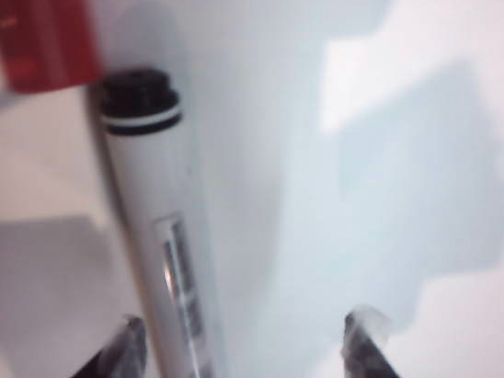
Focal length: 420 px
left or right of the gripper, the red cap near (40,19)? From what I can see, left.
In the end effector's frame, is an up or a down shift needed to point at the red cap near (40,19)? It's up in the gripper's frame.
